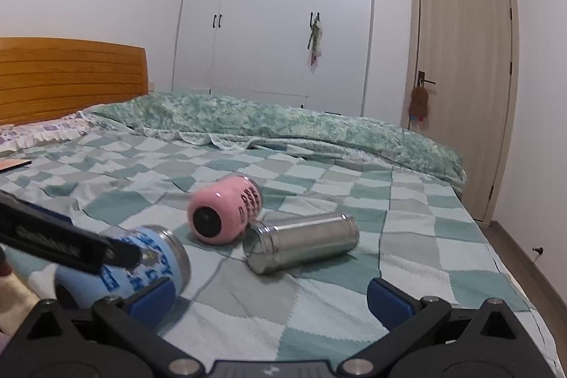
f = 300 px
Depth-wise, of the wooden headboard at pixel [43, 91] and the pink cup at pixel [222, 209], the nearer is the pink cup.
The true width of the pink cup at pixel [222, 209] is 8 centimeters.
